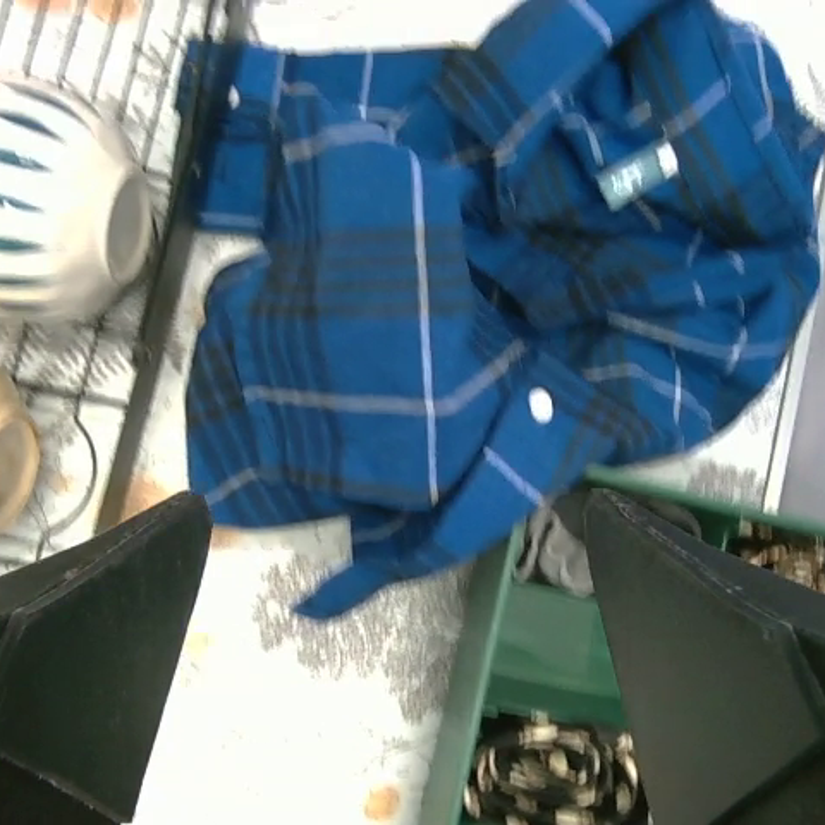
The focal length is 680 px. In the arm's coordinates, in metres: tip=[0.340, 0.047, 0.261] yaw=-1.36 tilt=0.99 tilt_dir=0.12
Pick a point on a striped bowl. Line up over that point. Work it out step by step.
Striped bowl: pixel (47, 184)
Where the gripper would land: (350, 500)
Gap right in the picture ≈ -0.126 m
Gap up in the picture ≈ 0.127 m
Picture right, in the arm's axes = (cos(yaw), sin(yaw)) = (cos(-1.36), sin(-1.36)) = (0.209, -0.978)
Picture up, in the arm's axes = (-sin(yaw), cos(yaw)) = (0.978, 0.209)
Move = gap right × picture right + gap up × picture up = -0.126 × (0.209, -0.978) + 0.127 × (0.978, 0.209) = (0.098, 0.150) m
Goal = tip + move = (0.340, 0.047) + (0.098, 0.150) = (0.438, 0.197) m
Length of the move = √(0.098² + 0.150²) = 0.179 m
Lined up before the move (within 0.02 m)? 0.179 ≥ 0.02, so no
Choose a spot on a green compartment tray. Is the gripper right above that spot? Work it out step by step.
Green compartment tray: pixel (531, 645)
Where the gripper would land: (350, 500)
Gap right in the picture ≈ 0.114 m
Gap up in the picture ≈ -0.085 m
Picture right, in the arm's axes = (cos(yaw), sin(yaw)) = (cos(-1.36), sin(-1.36)) = (0.209, -0.978)
Picture up, in the arm's axes = (-sin(yaw), cos(yaw)) = (0.978, 0.209)
Move = gap right × picture right + gap up × picture up = 0.114 × (0.209, -0.978) + (-0.085) × (0.978, 0.209) = (-0.059, -0.129) m
Goal = tip + move = (0.340, 0.047) + (-0.059, -0.129) = (0.281, -0.082) m
Length of the move = √((-0.059)² + (-0.129)²) = 0.142 m
Lined up (within 0.02 m)? 0.142 ≥ 0.02, so no
